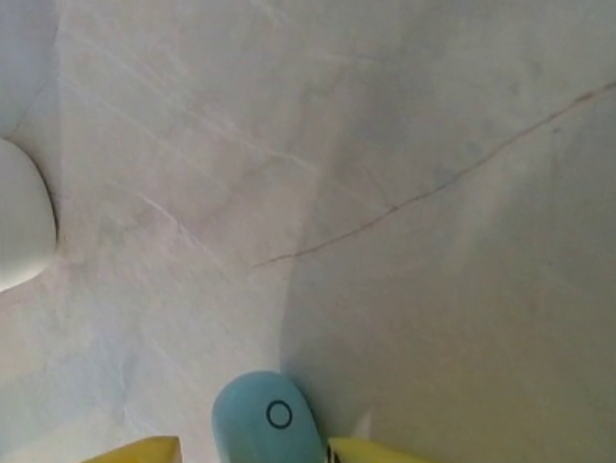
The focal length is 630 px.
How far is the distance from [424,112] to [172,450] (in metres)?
0.054

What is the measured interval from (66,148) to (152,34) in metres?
0.050

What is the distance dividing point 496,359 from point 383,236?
0.063 feet

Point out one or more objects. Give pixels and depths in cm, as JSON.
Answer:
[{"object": "pale blue bud", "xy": [269, 457], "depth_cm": 8.8}]

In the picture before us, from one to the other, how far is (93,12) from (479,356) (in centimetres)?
9.0

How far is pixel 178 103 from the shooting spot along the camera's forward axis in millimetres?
102

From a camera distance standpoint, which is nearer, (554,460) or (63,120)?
(554,460)

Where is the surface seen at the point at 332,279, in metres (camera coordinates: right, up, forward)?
(0.003, -0.007, 0.087)

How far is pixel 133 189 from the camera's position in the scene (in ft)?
0.399

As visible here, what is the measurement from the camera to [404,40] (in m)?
0.068

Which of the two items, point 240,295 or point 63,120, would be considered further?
point 63,120

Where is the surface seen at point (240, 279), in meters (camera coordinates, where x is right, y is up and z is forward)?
(-0.011, -0.008, 0.103)

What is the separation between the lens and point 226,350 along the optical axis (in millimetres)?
114

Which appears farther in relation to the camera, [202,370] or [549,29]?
[202,370]

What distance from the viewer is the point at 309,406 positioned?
100mm

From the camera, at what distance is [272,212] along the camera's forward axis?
0.092m

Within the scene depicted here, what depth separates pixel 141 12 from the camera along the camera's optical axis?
10.2cm

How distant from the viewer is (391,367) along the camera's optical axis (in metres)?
0.084
